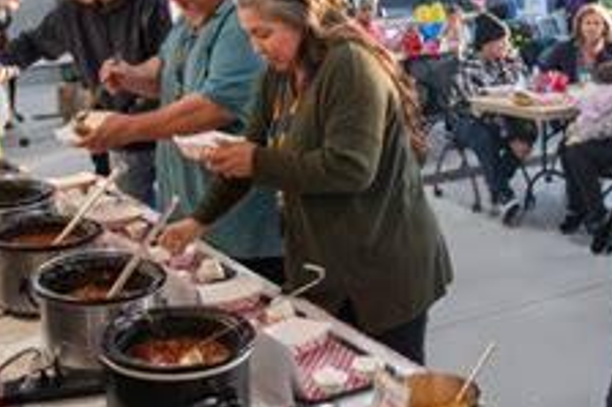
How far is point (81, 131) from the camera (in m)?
2.568
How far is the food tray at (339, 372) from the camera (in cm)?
163.4
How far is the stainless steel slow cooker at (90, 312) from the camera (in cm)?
158.7
